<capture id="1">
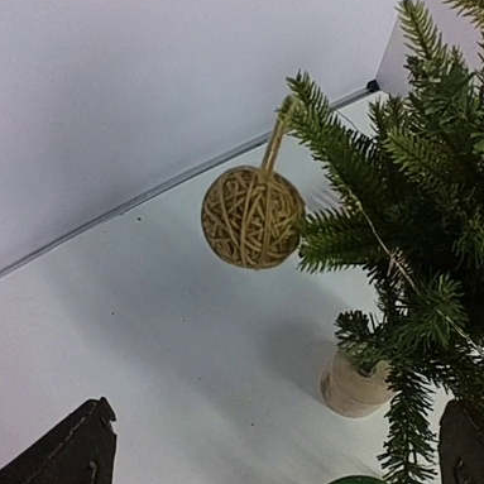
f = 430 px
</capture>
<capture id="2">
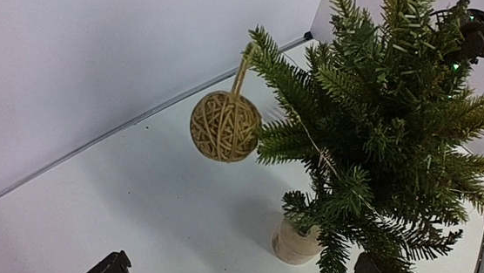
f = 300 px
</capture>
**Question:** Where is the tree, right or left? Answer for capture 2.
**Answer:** Right

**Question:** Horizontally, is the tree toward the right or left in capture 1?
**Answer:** Right

